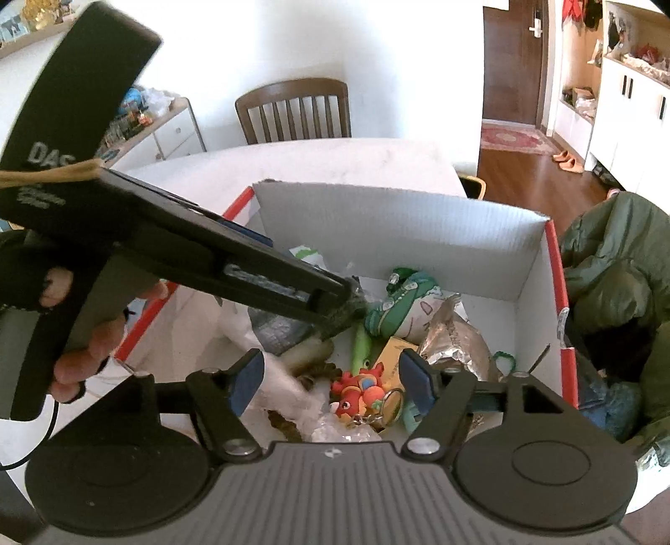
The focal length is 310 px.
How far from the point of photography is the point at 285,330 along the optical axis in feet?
0.880

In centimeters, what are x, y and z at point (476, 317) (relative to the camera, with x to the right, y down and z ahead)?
(13.8, 3.6, 27.7)

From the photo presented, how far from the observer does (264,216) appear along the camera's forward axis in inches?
12.54

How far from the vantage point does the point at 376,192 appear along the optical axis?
0.256 m

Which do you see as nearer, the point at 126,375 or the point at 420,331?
the point at 420,331

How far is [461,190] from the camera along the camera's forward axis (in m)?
0.427

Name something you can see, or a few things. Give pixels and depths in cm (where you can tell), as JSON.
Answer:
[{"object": "wooden chair", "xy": [296, 89], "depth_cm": 102.1}, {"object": "green plush", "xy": [402, 307], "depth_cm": 24.9}, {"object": "small yellow box", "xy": [396, 349]}, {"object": "silver foil packet", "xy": [454, 340], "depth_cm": 20.1}, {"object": "red dragon keyring", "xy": [358, 387]}]

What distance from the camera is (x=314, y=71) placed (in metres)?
1.060

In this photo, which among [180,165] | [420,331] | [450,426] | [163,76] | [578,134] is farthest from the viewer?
[578,134]

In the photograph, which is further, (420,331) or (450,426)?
(420,331)

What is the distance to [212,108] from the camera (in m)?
1.214

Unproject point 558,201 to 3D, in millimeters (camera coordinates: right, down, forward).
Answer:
(1429, -498, 1554)

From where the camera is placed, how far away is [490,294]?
28.3 cm

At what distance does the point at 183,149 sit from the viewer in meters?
1.201

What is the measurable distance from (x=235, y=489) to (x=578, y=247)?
0.697m

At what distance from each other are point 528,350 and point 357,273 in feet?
0.620

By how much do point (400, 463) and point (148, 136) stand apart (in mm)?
1310

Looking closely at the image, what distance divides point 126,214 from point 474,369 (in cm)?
20.5
